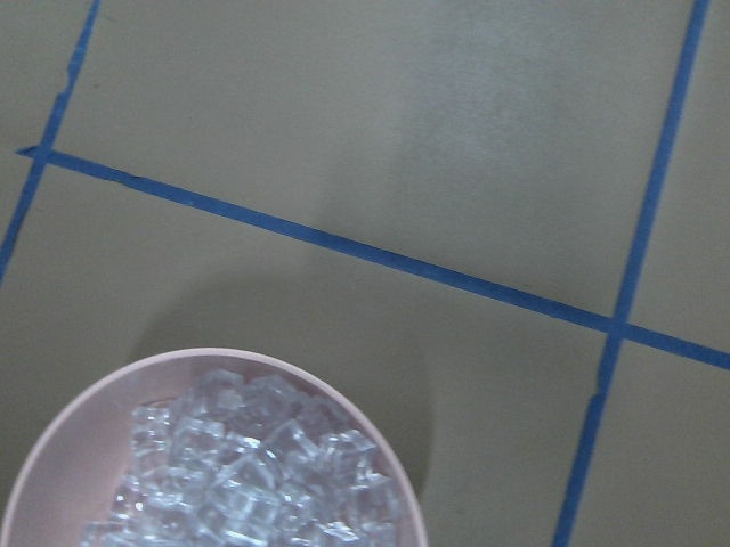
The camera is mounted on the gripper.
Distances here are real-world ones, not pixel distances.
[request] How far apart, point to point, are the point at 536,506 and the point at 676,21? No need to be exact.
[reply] ~34 centimetres
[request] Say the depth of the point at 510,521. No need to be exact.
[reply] ~33 centimetres
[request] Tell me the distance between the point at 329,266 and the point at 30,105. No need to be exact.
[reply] ~25 centimetres
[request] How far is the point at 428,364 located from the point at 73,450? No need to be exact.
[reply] ~21 centimetres
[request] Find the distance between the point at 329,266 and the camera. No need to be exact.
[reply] ~35 centimetres
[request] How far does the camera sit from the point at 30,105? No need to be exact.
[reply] ~38 centimetres
